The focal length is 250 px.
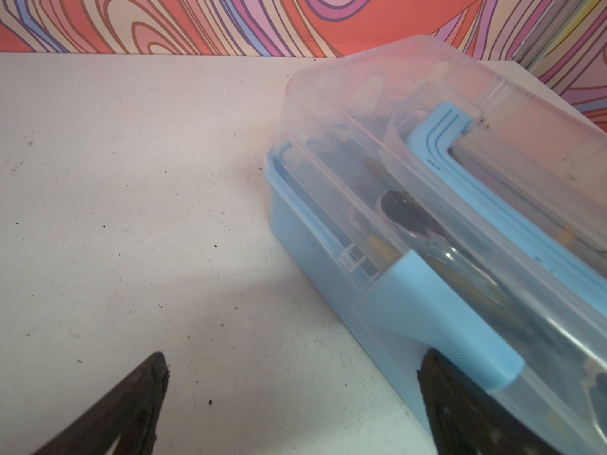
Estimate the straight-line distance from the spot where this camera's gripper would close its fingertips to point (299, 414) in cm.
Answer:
9.1

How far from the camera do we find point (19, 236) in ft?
0.615

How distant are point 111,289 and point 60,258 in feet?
0.161

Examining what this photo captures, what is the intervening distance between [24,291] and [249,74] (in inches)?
12.98

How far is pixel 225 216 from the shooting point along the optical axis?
228 mm

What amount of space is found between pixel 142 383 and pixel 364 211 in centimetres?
10.7

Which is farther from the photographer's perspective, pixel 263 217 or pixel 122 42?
pixel 122 42

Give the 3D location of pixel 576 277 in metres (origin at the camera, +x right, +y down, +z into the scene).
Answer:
(0.098, 0.017, 0.097)

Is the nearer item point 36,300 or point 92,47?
point 36,300

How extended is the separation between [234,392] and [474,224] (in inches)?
6.30

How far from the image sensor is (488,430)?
67 mm

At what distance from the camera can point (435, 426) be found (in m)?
0.089

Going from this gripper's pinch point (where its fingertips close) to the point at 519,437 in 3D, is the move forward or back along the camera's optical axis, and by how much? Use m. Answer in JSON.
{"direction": "back", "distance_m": 0.032}

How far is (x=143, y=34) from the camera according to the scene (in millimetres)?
354

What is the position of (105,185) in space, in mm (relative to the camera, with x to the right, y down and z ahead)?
(-182, -36, 224)

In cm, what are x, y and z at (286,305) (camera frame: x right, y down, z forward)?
(-1.4, 5.6, 19.7)

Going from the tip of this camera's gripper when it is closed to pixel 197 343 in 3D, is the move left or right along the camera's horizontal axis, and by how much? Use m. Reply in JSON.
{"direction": "left", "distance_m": 0.068}

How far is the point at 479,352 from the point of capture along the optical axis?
0.088 meters

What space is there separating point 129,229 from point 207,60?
27.2 centimetres

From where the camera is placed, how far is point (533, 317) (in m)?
0.100

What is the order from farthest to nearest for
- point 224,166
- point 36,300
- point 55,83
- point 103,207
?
point 55,83
point 224,166
point 103,207
point 36,300

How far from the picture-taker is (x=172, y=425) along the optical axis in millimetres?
148

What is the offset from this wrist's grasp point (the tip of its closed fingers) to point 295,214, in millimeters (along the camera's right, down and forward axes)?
(0, -57, 65)

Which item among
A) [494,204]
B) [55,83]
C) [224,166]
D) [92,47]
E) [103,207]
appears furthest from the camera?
[92,47]

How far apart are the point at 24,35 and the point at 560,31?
2.923ft

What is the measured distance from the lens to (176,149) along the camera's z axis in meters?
0.260

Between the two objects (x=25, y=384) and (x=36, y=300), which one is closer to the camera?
(x=25, y=384)
